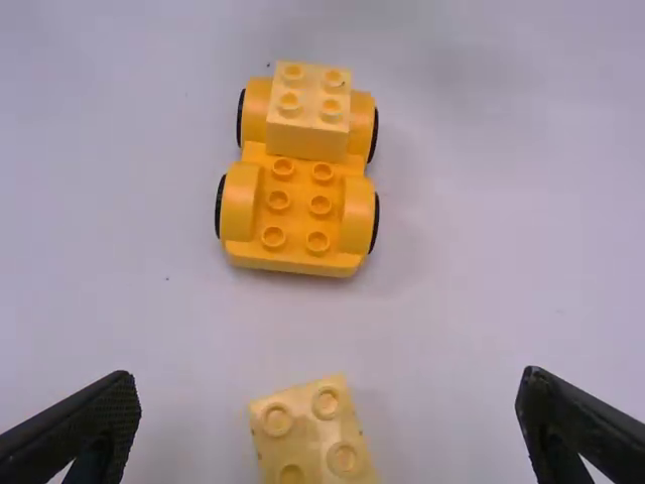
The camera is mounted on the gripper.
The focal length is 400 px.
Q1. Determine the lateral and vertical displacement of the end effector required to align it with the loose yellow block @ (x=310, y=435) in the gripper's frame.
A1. left 0.5 centimeters / down 2.9 centimeters

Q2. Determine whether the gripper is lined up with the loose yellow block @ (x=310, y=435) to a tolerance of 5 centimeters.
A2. yes

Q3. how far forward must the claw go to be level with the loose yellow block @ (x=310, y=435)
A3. 1.1 centimeters

